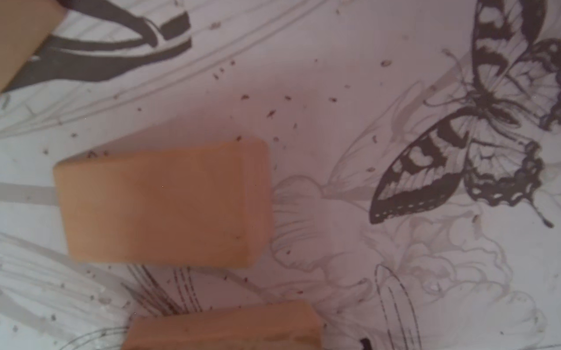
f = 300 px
The photo places the point at column 257, row 78 at a depth of 9.4cm.
Relative to the camera, the point at column 99, row 146 sits at a depth of 8.5cm.
From the lens, the point at column 169, row 130 is about 8.9cm away.
